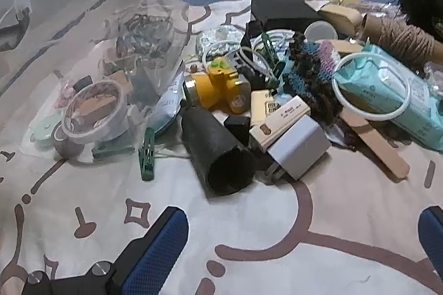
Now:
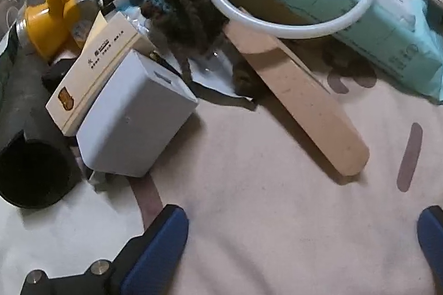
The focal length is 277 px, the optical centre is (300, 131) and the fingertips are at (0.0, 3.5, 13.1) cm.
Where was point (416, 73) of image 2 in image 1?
[431, 138]
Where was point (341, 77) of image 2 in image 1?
[394, 140]
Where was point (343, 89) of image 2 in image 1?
[395, 146]
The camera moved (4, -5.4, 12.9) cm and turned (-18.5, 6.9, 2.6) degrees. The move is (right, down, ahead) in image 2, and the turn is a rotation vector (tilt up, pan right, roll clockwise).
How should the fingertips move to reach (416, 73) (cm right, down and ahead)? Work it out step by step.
Match in image 1: (431, 138)
Lens distortion: too large to triangulate
Estimated depth ≈ 13.7 cm
Right of the camera ≈ 6.2 cm
Down from the camera ≈ -3.1 cm
Offset = (right, down, depth) - fingertips = (6.2, -3.1, 13.7) - (0.0, 3.5, 13.1) = (6.2, -6.6, 0.6) cm
Between the fingers? no
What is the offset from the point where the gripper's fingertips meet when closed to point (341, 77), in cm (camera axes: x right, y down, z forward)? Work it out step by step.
Match in image 1: (394, 140)
Lens distortion: too large to triangulate
Estimated depth ≈ 14.1 cm
Right of the camera = (x - centre x) * depth / focal length = (341 - 300) * 14.1 / 277 = 2.1 cm
Down from the camera = (y - centre y) * depth / focal length = (77 - 131) * 14.1 / 277 = -2.7 cm
Offset = (right, down, depth) - fingertips = (2.1, -2.7, 14.1) - (0.0, 3.5, 13.1) = (2.1, -6.2, 1.0) cm
Between the fingers? no
